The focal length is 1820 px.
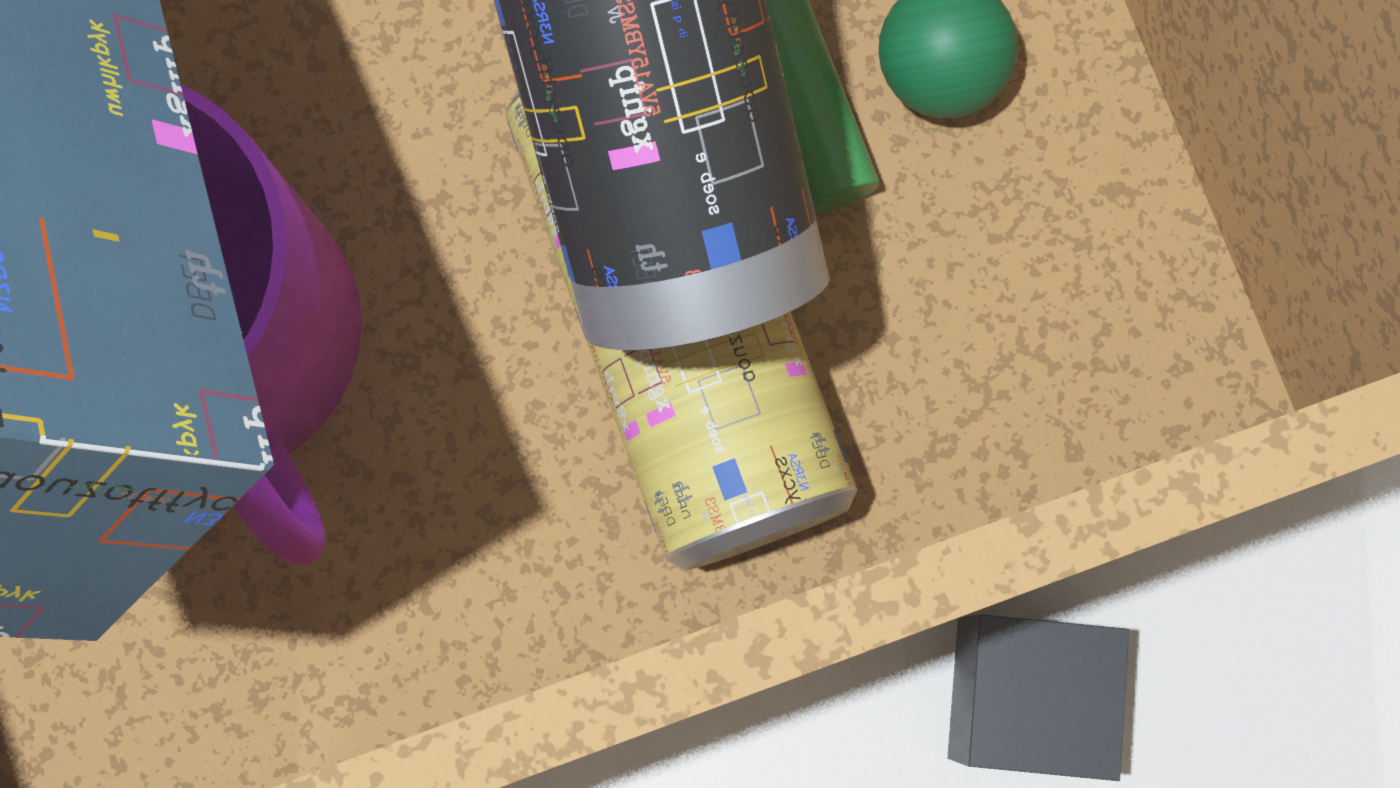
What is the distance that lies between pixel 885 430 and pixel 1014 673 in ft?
0.262

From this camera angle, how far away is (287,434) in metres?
0.482

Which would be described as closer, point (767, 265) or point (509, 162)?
point (767, 265)

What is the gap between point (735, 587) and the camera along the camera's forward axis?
497 millimetres

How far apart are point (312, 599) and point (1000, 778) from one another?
193 millimetres

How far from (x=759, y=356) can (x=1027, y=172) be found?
0.111 m

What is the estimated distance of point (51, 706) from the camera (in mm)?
491

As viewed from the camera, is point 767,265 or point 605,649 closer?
point 767,265

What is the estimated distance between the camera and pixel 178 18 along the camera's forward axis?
519 millimetres

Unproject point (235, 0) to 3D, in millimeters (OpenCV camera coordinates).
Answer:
(-133, -112, 520)

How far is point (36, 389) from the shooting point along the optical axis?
294 mm

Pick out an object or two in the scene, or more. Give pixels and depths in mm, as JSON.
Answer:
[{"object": "ball", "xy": [947, 54], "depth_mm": 482}]

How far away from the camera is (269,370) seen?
0.428 metres

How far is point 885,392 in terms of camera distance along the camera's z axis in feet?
1.657

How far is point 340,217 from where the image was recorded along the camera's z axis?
0.511 metres

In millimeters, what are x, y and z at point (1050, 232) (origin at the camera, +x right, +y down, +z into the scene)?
(99, -45, 512)

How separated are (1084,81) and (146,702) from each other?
31.2 cm

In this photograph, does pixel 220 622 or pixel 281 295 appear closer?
pixel 281 295
